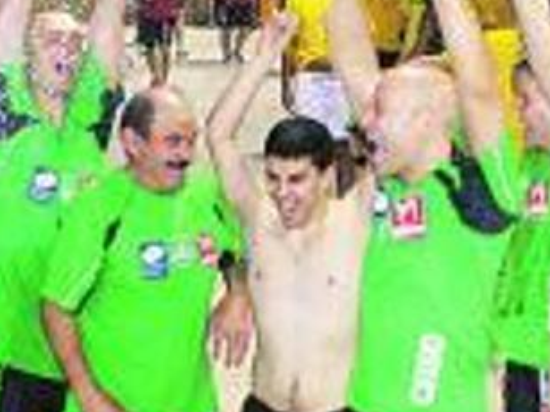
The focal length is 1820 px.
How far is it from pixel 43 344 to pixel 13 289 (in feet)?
0.49

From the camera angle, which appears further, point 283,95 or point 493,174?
point 283,95

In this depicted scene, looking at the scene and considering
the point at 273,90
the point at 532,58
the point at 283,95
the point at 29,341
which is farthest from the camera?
the point at 273,90

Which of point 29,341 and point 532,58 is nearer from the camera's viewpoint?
point 532,58

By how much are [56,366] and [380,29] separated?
6.46m

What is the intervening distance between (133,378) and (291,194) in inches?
23.1

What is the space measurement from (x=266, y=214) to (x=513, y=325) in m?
0.65

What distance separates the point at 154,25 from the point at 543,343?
11356 mm

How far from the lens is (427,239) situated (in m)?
3.44

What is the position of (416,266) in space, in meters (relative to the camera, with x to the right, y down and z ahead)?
(0.27, 0.11, 3.44)

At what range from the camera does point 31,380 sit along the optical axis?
164 inches

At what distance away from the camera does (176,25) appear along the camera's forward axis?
646 inches

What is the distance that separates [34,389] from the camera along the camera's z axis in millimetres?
4166

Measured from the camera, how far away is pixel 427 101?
3439 millimetres

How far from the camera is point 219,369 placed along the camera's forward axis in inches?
269

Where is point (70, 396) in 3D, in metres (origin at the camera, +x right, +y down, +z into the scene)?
(-0.46, 0.43, 4.04)

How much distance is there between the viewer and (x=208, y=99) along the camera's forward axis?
14.1 metres

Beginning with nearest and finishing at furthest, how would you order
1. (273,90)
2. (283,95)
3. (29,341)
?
(29,341) < (283,95) < (273,90)

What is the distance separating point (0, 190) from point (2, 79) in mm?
255

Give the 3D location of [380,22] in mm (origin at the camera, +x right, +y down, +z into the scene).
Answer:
(592, -1031, 10383)

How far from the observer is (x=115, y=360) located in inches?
156

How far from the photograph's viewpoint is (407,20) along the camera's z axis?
414 inches
